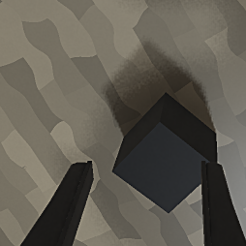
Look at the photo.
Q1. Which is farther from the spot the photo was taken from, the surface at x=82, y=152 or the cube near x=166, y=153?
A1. surface at x=82, y=152

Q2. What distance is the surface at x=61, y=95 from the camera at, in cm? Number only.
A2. 17

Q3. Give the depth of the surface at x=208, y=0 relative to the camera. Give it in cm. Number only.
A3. 15

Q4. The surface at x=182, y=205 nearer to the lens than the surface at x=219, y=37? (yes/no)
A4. no

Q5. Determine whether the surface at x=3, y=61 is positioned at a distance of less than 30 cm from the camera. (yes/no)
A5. yes

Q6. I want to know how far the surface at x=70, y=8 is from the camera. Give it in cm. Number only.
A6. 16

